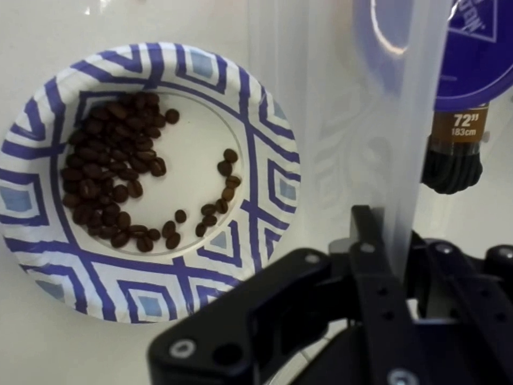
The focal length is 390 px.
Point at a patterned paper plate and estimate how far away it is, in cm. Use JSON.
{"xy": [123, 285], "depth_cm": 19.9}
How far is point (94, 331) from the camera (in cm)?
24.2
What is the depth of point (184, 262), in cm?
22.8
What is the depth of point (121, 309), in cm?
19.1
